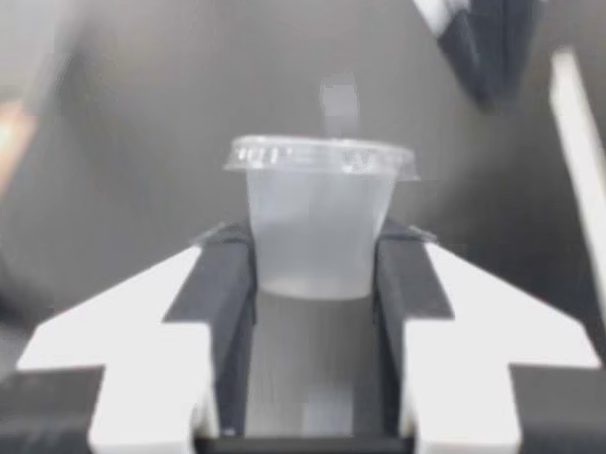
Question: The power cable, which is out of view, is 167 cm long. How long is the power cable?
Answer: The power cable is 167 cm long.

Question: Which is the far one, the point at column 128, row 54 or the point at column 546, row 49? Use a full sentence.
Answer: For the point at column 128, row 54 versus the point at column 546, row 49, the deeper object is the point at column 128, row 54.

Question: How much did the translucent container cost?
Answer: Can't tell from the photo.

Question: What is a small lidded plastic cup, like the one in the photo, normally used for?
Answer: It is normally used for holding a small portion of something, such as a sauce or dip.

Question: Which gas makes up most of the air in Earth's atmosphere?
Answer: Nitrogen makes up most of the air in Earth's atmosphere.

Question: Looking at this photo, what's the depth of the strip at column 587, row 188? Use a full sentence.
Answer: Looking through the camera, the strip at column 587, row 188 is about 24.7 centimetres away.

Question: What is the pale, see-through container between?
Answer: It is between the two black-and-white fingers of the gripper.

